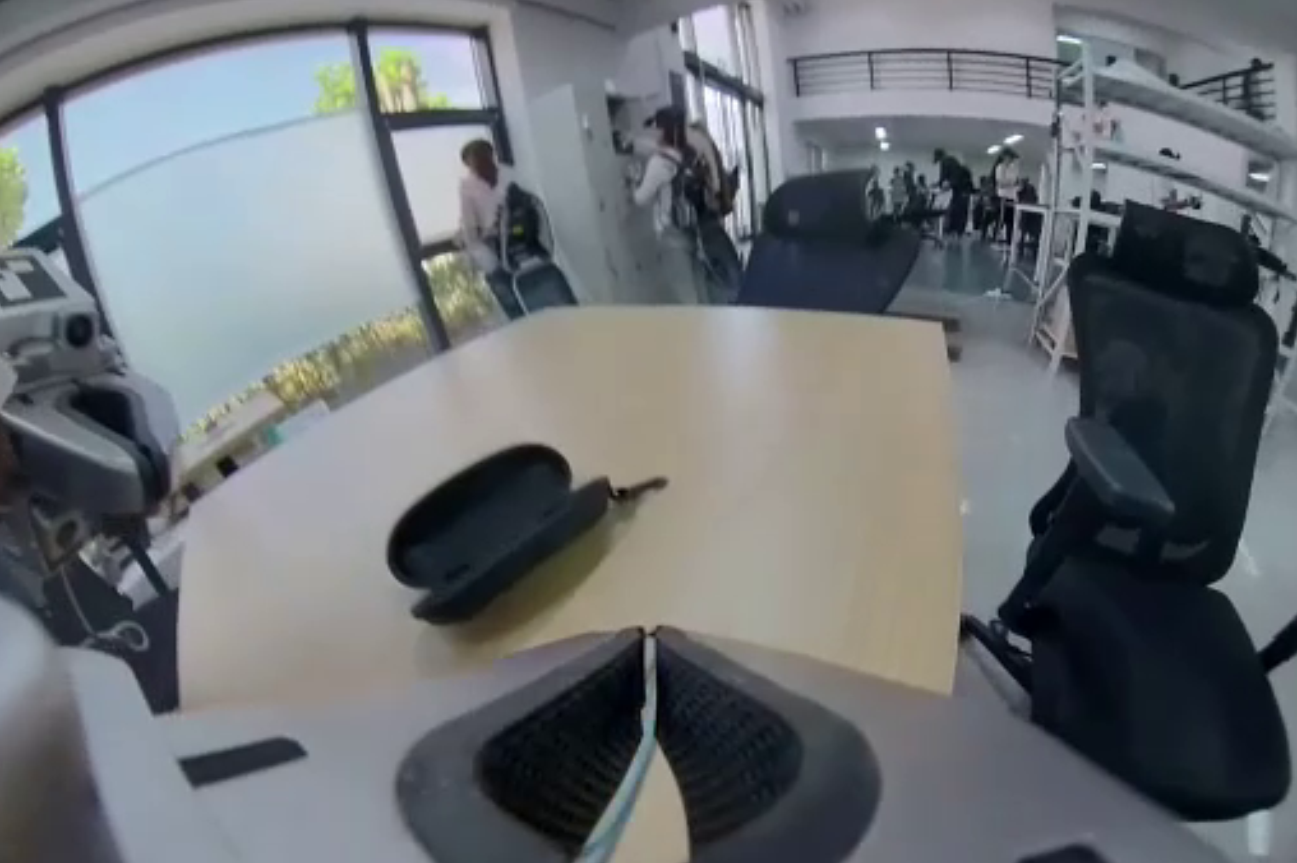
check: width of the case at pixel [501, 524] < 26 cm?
Yes.
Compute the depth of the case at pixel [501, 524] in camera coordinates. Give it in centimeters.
Looks like 30 cm.
